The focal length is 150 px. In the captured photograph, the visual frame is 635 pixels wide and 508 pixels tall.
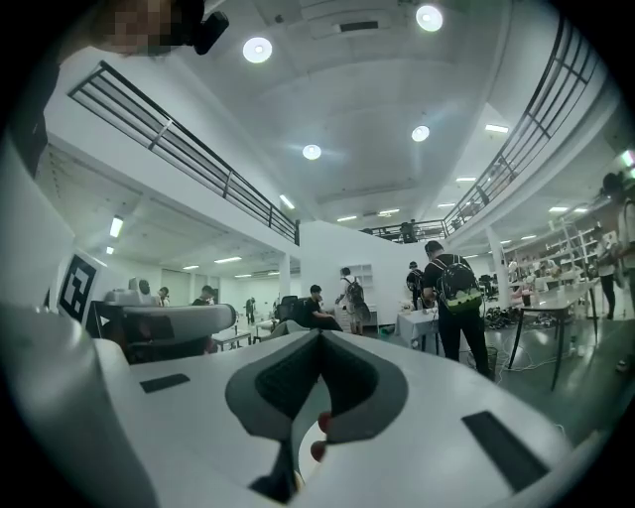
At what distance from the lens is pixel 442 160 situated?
4.605 m

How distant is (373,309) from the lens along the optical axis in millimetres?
3820

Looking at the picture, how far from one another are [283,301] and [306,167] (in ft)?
17.260

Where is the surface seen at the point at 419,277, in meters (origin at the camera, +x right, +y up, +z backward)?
(2.583, -0.576, -3.370)

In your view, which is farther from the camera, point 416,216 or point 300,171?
point 416,216

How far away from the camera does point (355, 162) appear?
17.866 feet

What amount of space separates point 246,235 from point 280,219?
6.451 ft

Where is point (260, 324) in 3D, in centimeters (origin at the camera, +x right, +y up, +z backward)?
(-148.1, -179.9, -347.6)

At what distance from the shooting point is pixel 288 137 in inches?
163.87

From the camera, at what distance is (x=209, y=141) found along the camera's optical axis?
93.12 inches

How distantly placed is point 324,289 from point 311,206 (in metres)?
4.586

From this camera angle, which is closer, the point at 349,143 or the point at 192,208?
the point at 192,208

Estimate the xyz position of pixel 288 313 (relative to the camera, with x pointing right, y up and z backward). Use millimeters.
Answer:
(-597, -1160, -2823)

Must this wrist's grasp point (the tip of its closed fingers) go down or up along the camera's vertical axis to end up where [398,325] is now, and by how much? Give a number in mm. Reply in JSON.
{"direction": "down", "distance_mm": 1066}

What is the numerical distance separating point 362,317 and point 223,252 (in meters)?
4.529

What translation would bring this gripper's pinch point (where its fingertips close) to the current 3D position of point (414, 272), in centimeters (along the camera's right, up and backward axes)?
(255.2, -41.3, -343.7)

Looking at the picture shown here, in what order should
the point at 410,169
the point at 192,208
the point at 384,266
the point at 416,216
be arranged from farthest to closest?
the point at 416,216
the point at 410,169
the point at 384,266
the point at 192,208

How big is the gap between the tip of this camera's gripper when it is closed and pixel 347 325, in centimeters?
437.2

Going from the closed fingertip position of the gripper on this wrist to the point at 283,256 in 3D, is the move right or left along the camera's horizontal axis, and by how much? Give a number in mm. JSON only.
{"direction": "left", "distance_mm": 1073}

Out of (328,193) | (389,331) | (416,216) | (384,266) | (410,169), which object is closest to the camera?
(389,331)

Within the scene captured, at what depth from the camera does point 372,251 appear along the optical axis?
4660 millimetres

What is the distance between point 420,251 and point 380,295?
6.920ft

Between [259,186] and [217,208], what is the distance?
235.8 centimetres

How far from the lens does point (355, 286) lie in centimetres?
371.1

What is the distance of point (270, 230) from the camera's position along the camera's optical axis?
12.343ft

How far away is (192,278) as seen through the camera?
5.284 meters

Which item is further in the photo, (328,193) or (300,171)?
(328,193)
